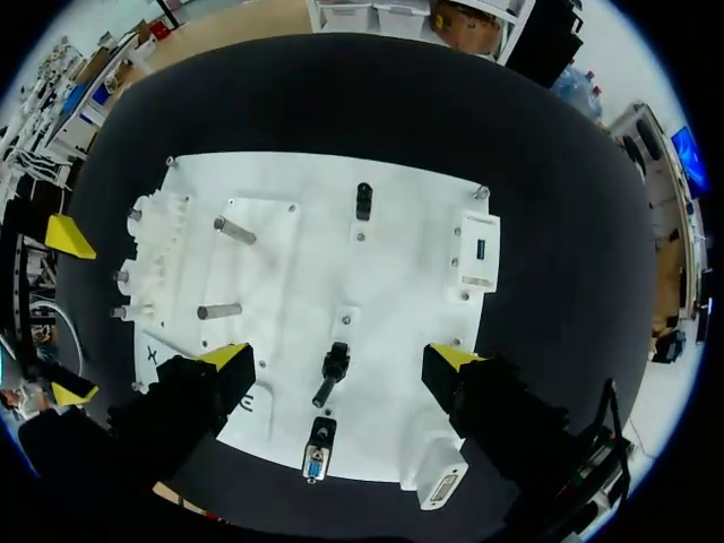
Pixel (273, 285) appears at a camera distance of 15.3 cm.
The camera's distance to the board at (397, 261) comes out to 15.2 cm.
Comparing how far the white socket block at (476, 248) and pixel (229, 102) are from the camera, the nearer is the white socket block at (476, 248).
